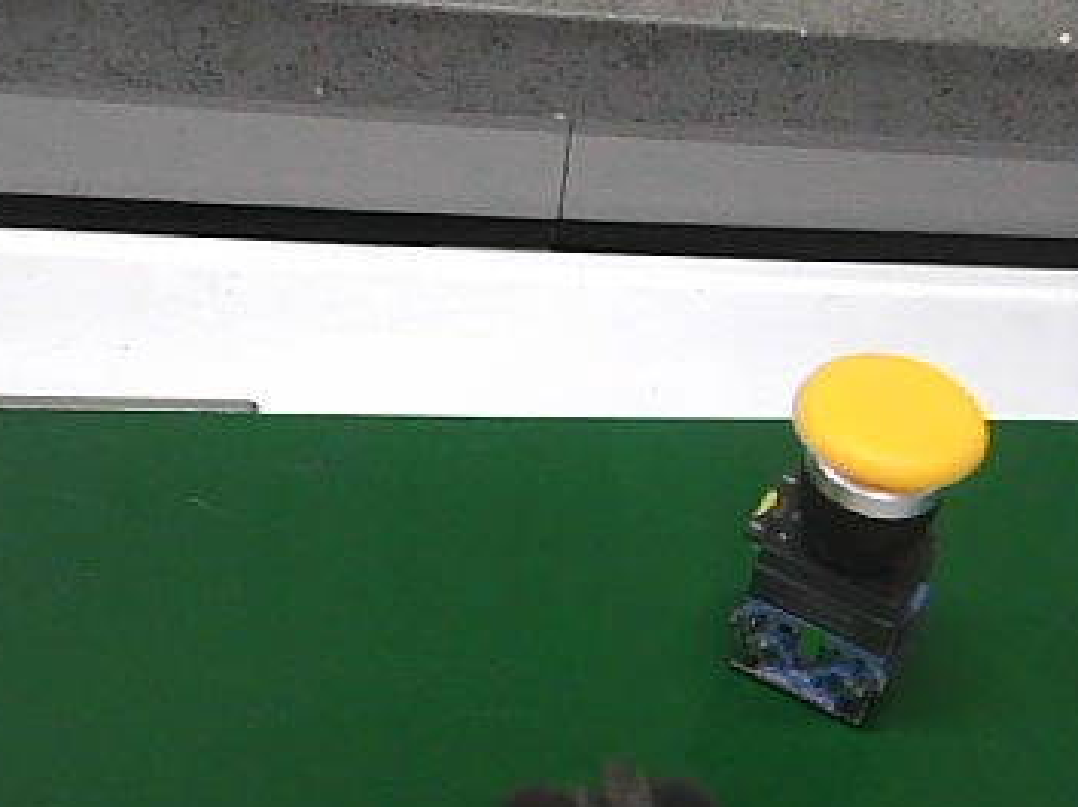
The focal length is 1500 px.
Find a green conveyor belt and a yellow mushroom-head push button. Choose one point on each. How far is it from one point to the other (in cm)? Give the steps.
Green conveyor belt: pixel (211, 668), depth ≈ 32.7 cm
Yellow mushroom-head push button: pixel (887, 430), depth ≈ 30.2 cm
Gap in the image plane ≈ 15.1 cm
Depth gap = 32.7 − 30.2 = 2.5 cm
Distance = √(gap in the image plane² + depth gap²) = √(15.1² + 2.5²) = 15.3 cm
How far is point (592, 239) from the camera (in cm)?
58.0
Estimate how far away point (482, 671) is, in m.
0.335
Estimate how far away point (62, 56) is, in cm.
50.0
